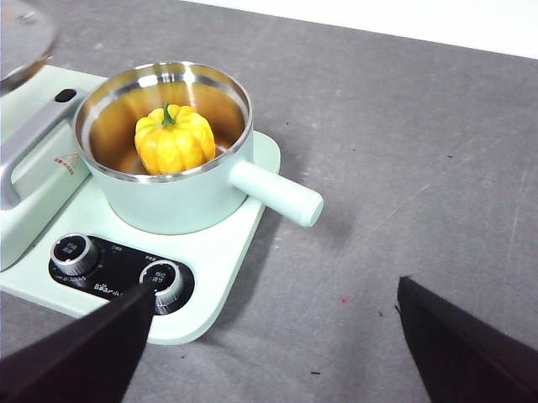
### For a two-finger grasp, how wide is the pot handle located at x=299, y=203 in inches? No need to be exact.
1

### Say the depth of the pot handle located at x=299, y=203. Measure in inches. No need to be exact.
12

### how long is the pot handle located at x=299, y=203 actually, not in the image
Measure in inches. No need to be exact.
3

